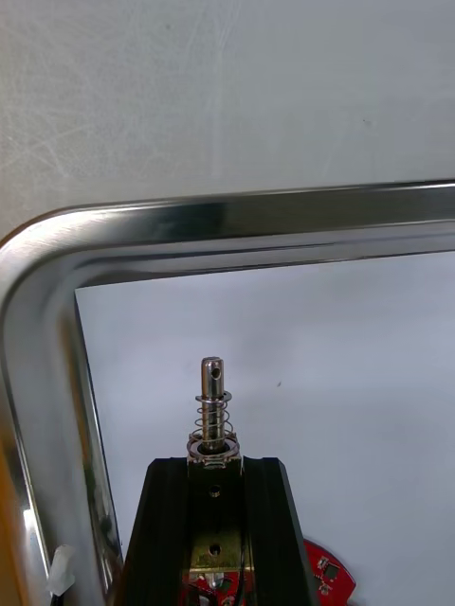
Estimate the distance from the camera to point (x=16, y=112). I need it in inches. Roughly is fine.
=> 5 in
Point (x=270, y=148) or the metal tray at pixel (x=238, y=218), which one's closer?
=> The metal tray at pixel (x=238, y=218)
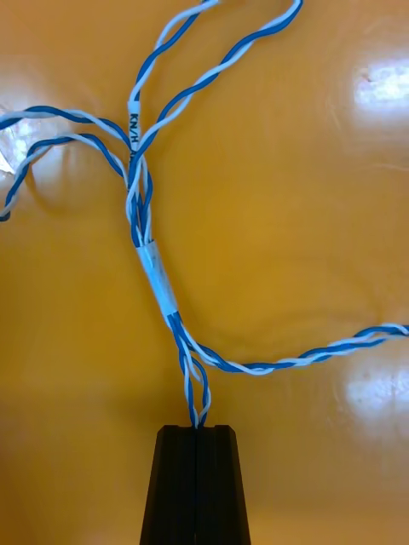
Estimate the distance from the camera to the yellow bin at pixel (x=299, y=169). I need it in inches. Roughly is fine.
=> 3 in
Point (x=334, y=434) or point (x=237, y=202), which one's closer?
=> Point (x=237, y=202)
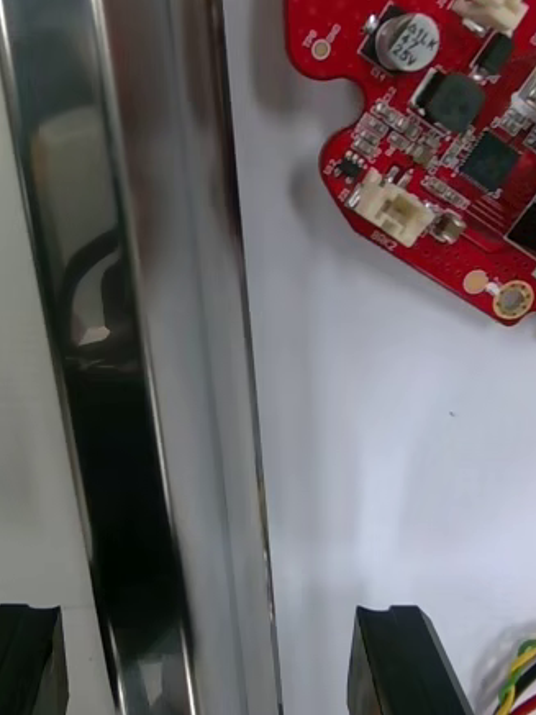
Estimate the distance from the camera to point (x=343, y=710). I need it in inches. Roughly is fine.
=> 5 in
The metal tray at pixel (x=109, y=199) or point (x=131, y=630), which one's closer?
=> The metal tray at pixel (x=109, y=199)
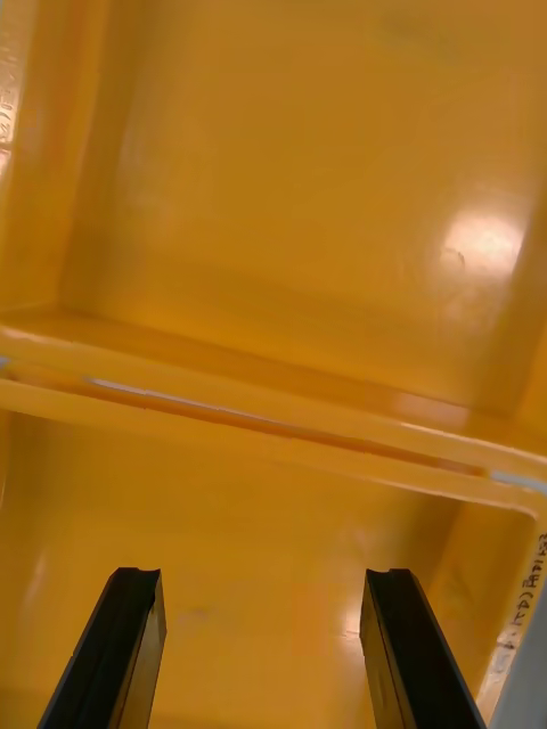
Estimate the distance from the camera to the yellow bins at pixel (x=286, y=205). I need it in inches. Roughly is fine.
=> 11 in
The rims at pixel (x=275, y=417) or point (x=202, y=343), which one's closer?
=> The rims at pixel (x=275, y=417)
